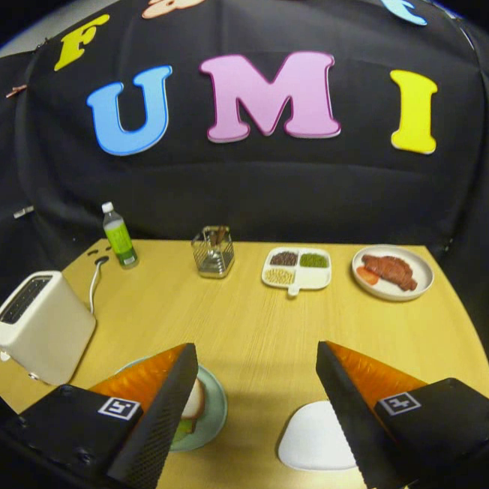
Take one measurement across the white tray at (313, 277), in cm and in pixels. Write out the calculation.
Real span: about 16.0 cm
Edge pixels: (262, 270), (331, 273)
Span in the image = sqrt((331 - 262)^2 + (273 - 270)^2) = 69 px
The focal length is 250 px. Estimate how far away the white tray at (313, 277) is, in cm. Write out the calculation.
Depth = focal length * real span / span in the image = 250 * 16.0 / 69 = 58.0 cm
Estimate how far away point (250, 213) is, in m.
0.723
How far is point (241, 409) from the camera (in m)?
0.283
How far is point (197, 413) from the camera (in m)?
0.260
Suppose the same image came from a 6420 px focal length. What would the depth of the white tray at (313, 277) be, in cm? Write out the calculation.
Depth = focal length * real span / span in the image = 6420 * 16.0 / 69 = 1488.7 cm
